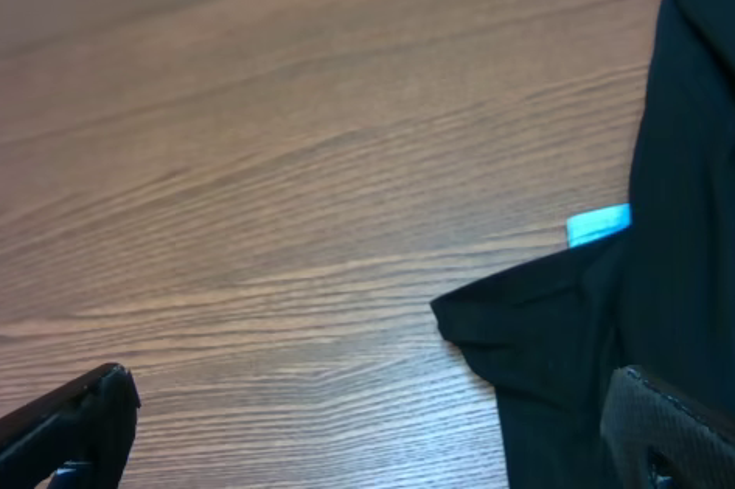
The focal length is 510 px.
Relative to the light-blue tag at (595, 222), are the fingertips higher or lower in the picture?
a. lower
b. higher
a

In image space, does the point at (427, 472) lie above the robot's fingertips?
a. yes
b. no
b

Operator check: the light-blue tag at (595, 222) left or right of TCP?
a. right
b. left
a

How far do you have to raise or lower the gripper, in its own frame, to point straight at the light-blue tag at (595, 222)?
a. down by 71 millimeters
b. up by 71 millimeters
a

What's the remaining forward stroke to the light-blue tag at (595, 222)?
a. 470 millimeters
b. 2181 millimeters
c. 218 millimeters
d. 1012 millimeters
c

